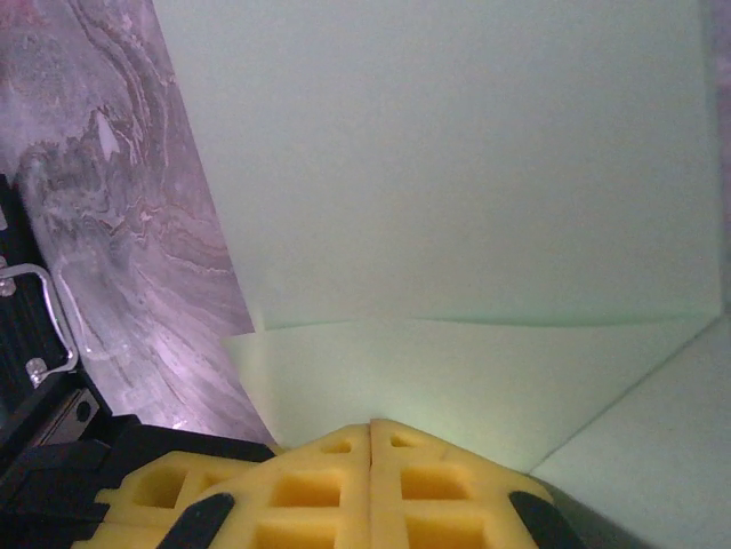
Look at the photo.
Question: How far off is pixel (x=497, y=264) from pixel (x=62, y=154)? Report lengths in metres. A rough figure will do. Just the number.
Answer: 0.25

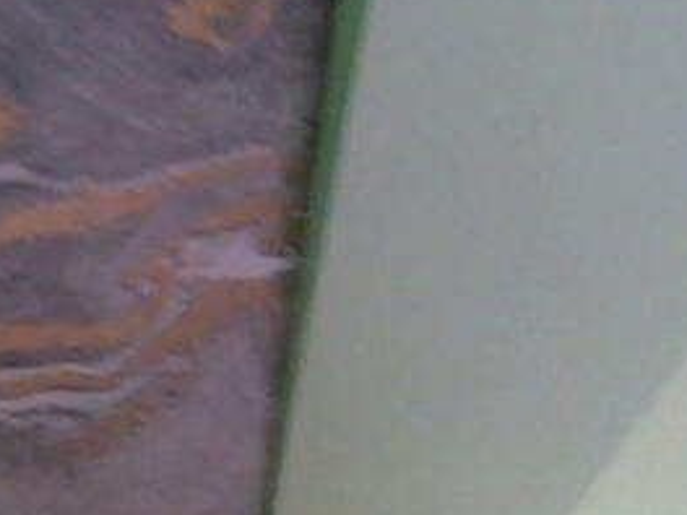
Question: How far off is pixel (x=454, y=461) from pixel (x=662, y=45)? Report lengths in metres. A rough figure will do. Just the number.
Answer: 0.04

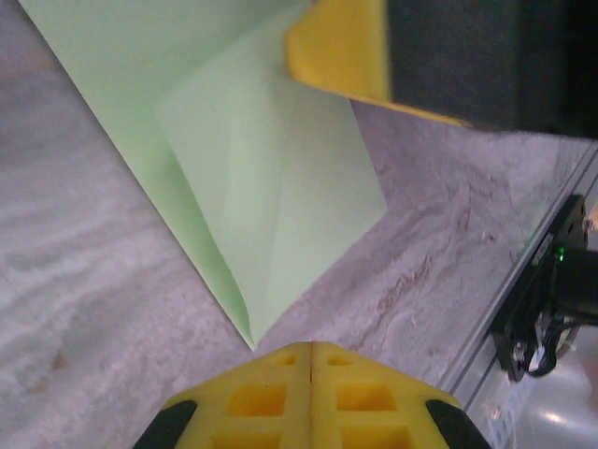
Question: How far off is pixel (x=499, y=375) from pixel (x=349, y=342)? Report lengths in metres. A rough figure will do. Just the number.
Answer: 0.19

